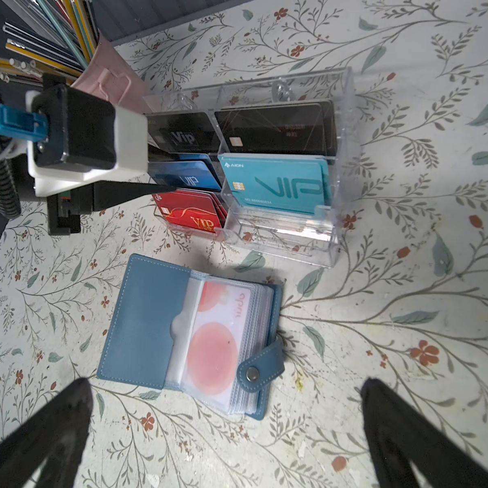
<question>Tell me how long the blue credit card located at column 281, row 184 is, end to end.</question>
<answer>8.3 cm</answer>
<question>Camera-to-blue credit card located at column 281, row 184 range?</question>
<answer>21.5 cm</answer>
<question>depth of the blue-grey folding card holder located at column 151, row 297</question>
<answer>25.4 cm</answer>
